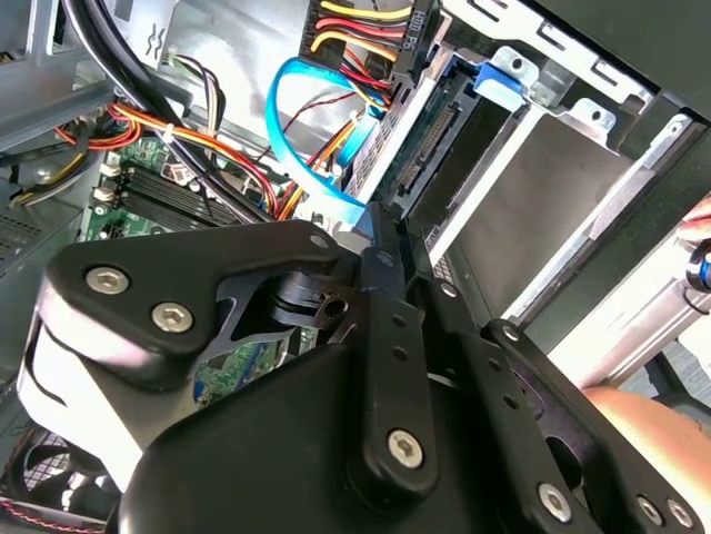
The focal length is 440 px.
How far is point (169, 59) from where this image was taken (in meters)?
0.26

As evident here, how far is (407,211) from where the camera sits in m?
0.18

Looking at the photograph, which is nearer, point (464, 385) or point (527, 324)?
point (464, 385)

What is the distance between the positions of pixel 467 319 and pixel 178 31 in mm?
275

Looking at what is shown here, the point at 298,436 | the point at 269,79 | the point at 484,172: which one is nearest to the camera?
the point at 298,436

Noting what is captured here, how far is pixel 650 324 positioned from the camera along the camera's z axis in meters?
0.41

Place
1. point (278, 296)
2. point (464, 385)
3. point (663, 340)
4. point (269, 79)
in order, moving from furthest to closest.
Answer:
point (663, 340), point (269, 79), point (278, 296), point (464, 385)

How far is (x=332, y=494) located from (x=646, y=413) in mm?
442

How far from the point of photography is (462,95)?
15.7 centimetres

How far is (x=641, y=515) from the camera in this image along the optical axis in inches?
2.93

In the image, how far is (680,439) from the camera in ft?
1.22

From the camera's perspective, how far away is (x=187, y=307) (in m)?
0.08

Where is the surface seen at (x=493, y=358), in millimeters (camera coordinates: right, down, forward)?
(30, 21, 96)

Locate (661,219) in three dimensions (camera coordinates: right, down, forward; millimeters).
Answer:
(113, -16, 160)

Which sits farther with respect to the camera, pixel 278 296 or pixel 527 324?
pixel 527 324

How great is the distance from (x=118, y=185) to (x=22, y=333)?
0.14m

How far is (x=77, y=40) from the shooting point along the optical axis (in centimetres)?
22.0

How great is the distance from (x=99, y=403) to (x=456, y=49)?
0.15m

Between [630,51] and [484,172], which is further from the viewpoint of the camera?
[484,172]

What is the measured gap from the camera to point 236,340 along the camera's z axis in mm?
110

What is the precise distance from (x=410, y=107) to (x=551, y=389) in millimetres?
112

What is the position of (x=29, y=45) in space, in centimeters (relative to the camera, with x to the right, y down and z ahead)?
(-13.5, -9.1, 18.1)

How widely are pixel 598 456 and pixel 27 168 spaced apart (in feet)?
1.26
